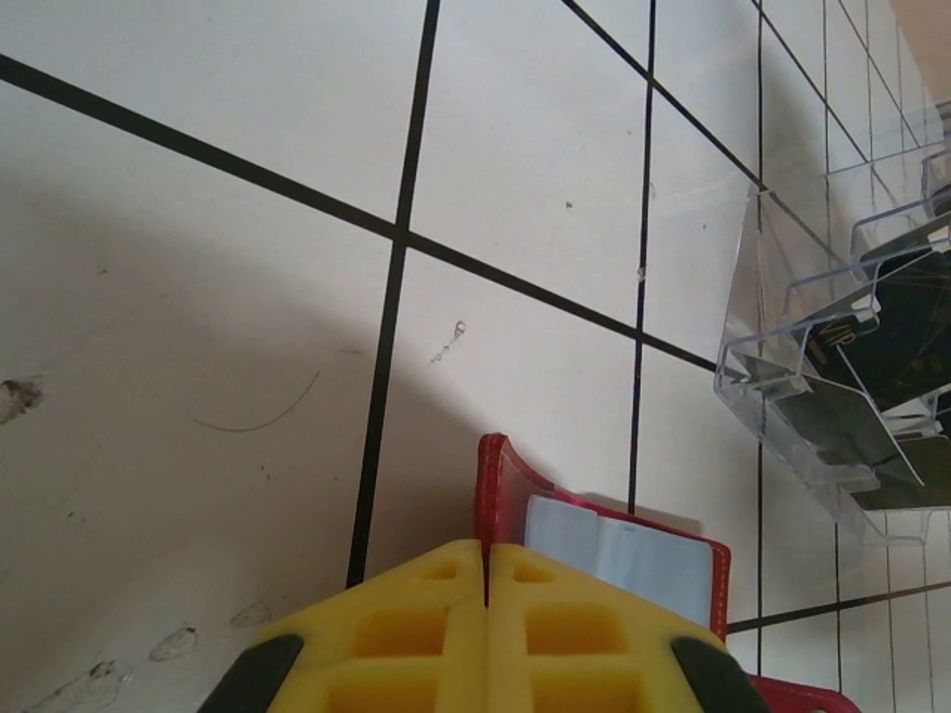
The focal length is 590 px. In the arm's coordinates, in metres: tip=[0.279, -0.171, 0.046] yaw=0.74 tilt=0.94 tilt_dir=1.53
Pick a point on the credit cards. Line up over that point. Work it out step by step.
Credit cards: pixel (877, 320)
Where the gripper would land: (353, 545)
Error right in the picture: about 0.188 m
Error up in the picture: about 0.067 m
Picture right, in the arm's axes = (cos(yaw), sin(yaw)) = (cos(0.74), sin(0.74)) = (0.738, 0.674)
Picture up, in the arm's axes = (-sin(yaw), cos(yaw)) = (-0.674, 0.738)
Move = error right * picture right + error up * picture up = 0.188 * (0.738, 0.674) + 0.067 * (-0.674, 0.738) = (0.094, 0.176) m
New position = tip + move = (0.279, -0.171) + (0.094, 0.176) = (0.373, 0.005) m
Distance to move = sqrt(0.094^2 + 0.176^2) = 0.200 m
Lined up before the move (within 0.02 m)? 0.200 >= 0.02, so no
